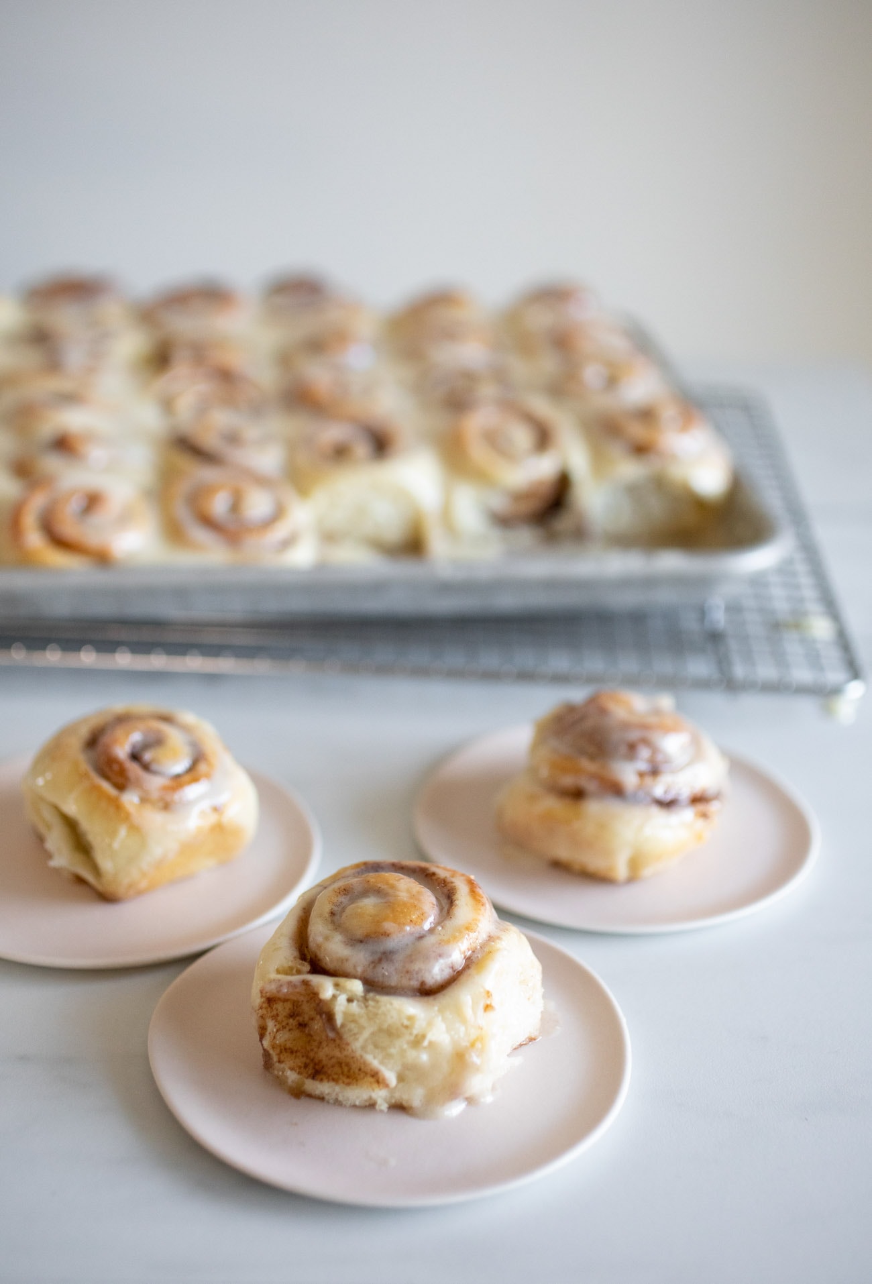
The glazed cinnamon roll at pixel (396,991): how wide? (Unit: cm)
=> 9.4cm
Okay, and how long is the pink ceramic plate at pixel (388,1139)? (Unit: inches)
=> 5.9in
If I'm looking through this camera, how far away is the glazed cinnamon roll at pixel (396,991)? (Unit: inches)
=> 23.6in
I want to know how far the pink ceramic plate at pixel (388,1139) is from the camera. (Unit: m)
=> 0.592m
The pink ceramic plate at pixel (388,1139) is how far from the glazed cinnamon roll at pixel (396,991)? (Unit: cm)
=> 4.6cm
